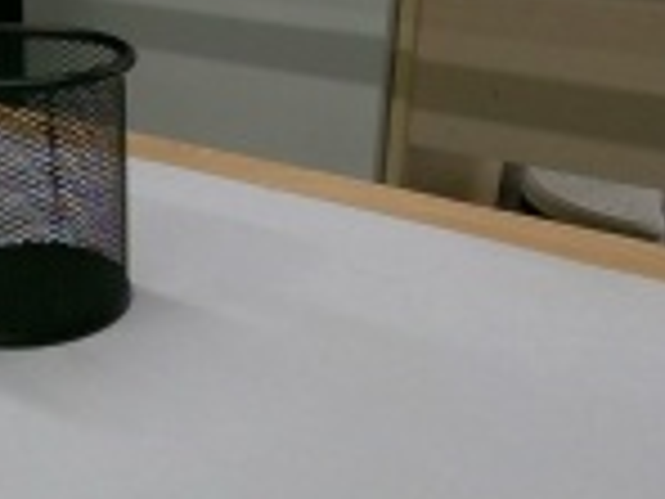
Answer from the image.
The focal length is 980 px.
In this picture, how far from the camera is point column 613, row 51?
145.2 centimeters.
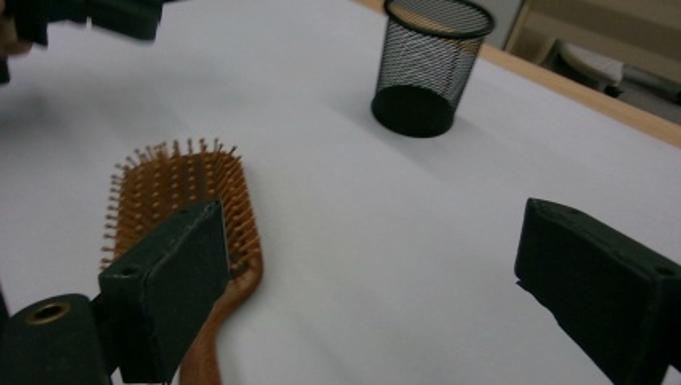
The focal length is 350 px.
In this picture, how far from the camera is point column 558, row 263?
8.2 centimeters.
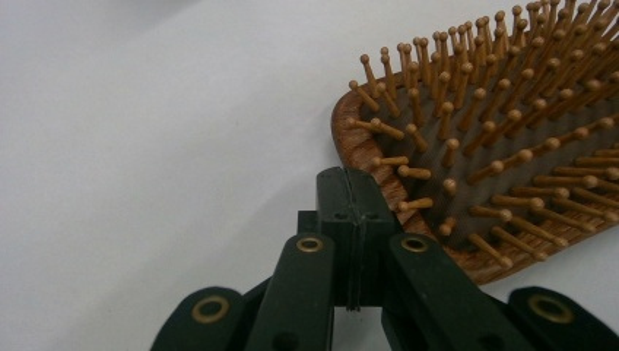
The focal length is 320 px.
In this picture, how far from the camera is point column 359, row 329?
9.6 centimeters.
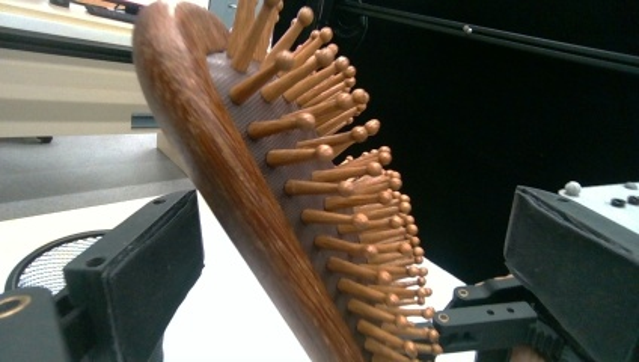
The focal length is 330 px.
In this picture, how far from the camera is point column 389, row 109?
137.7 centimeters.
